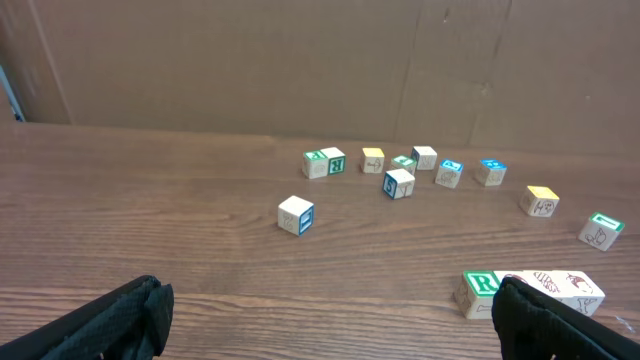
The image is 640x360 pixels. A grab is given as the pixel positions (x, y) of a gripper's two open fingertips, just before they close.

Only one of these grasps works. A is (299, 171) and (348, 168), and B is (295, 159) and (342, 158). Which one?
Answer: A

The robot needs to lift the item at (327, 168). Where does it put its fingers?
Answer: [[298, 168], [347, 165]]

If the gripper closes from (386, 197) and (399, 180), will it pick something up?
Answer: Yes

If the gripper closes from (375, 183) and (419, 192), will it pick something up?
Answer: Yes

